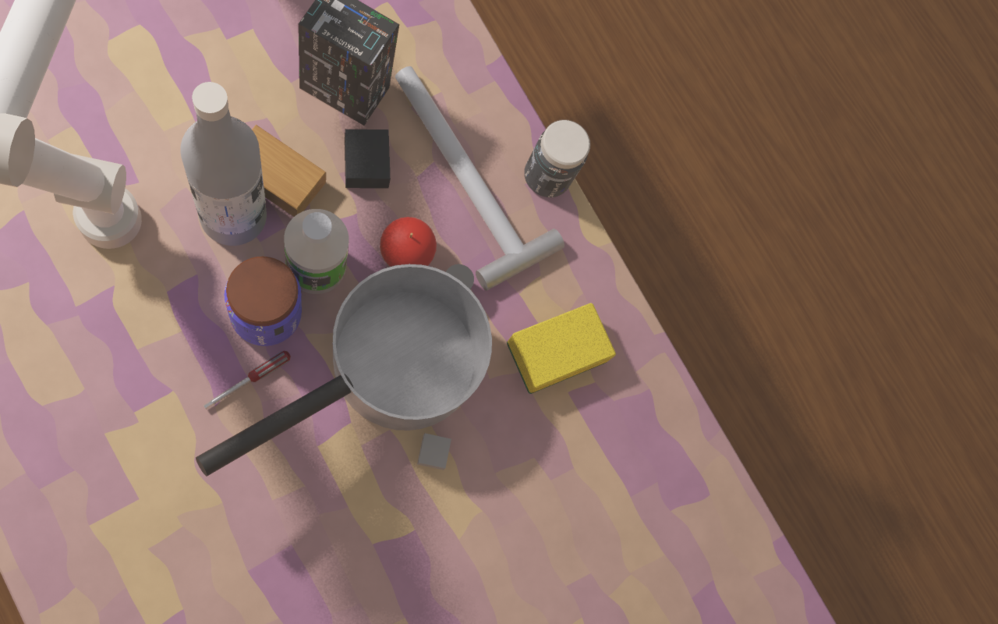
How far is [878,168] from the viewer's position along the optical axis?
7.168 feet

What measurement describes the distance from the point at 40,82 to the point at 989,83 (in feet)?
6.862

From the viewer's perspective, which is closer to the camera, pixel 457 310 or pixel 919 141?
pixel 457 310

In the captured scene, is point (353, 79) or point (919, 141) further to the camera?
point (919, 141)

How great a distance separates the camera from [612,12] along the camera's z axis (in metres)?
2.169

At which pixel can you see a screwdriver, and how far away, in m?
(255,375), 1.150 m

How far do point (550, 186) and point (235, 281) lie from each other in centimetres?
38.9

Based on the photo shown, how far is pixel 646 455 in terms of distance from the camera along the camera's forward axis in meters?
1.219

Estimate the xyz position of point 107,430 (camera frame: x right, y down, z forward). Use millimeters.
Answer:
(-421, 127, 1121)

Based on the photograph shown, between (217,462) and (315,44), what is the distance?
18.24 inches

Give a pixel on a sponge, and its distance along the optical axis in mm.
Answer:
(560, 348), 1191 mm

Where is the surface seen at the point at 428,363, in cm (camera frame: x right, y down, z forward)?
(-8.1, 6.0, 119.7)

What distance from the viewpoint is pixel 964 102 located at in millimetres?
2266

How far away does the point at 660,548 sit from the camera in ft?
3.915

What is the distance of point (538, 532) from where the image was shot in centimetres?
117.4

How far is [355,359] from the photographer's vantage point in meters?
1.184

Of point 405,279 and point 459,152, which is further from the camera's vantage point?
point 459,152

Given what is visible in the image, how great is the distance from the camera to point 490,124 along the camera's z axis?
4.242 ft

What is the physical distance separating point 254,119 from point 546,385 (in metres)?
0.469
